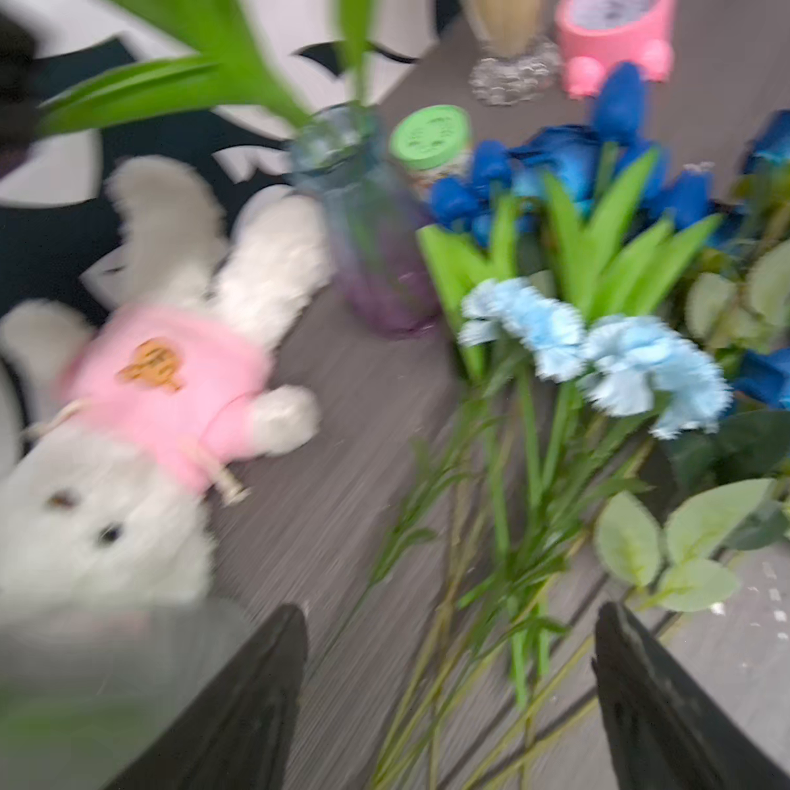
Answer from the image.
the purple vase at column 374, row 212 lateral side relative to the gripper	left
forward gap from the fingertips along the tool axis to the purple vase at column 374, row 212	22.3cm
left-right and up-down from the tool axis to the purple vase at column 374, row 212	4.1cm left, then 5.2cm up
